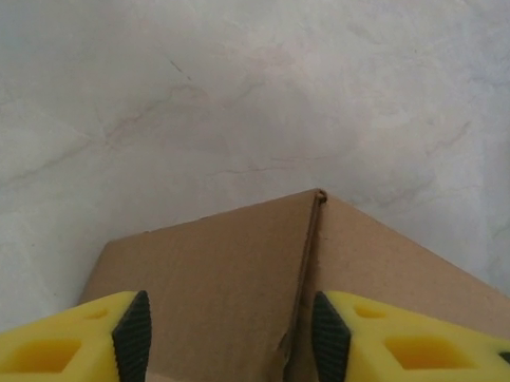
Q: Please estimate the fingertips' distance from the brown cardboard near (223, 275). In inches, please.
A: 1.1 inches
